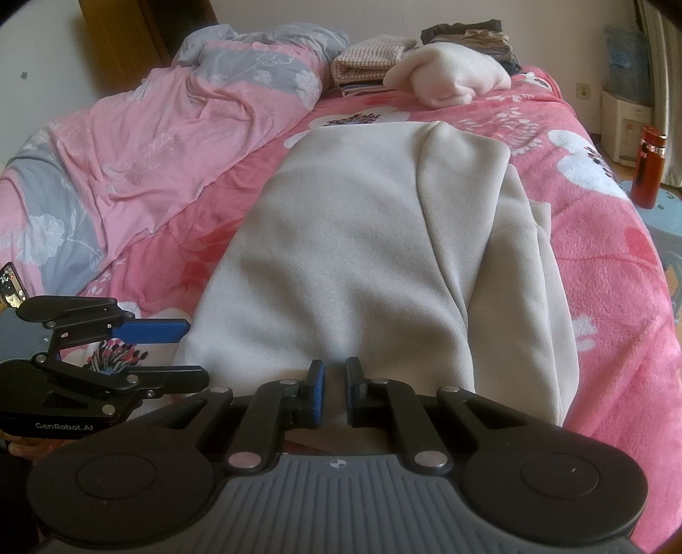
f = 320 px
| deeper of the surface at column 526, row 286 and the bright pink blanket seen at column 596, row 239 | bright pink blanket seen at column 596, row 239 |
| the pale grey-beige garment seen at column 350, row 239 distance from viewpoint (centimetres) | 18 |
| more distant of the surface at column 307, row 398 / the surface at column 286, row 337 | surface at column 286, row 337 |
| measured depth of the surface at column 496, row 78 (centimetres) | 48 |
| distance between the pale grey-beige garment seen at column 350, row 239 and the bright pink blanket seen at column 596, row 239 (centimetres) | 20 |
